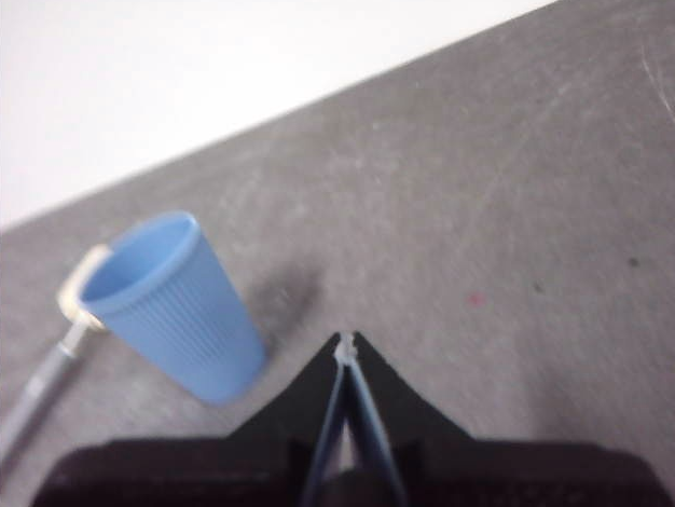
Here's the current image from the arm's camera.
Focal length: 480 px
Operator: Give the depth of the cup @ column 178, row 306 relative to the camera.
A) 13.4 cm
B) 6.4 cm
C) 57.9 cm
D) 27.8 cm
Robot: D) 27.8 cm
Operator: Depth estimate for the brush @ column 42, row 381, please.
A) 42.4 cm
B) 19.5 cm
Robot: A) 42.4 cm
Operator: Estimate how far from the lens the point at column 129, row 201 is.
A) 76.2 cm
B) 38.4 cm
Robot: A) 76.2 cm
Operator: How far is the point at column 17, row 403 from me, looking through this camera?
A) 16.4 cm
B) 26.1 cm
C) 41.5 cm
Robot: C) 41.5 cm
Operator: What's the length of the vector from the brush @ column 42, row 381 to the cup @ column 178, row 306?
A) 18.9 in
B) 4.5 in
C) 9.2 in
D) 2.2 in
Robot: C) 9.2 in
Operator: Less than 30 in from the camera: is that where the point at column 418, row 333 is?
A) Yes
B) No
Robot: A) Yes
